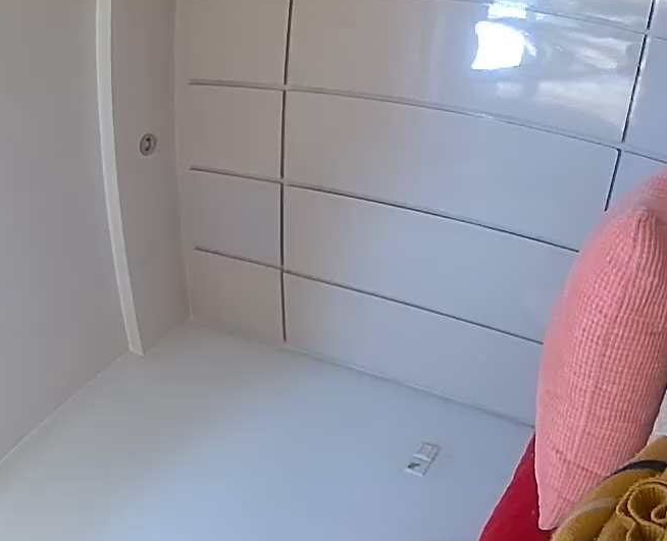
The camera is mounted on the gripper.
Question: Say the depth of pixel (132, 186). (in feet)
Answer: The estimated depth of pixel (132, 186) from the camera is 9.0 ft.

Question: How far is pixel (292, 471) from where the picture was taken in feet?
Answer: Pixel (292, 471) is at a depth of 7.6 ft.

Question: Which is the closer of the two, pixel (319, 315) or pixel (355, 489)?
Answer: In the depth comparison of pixel (319, 315) and pixel (355, 489), the closer one is pixel (355, 489).

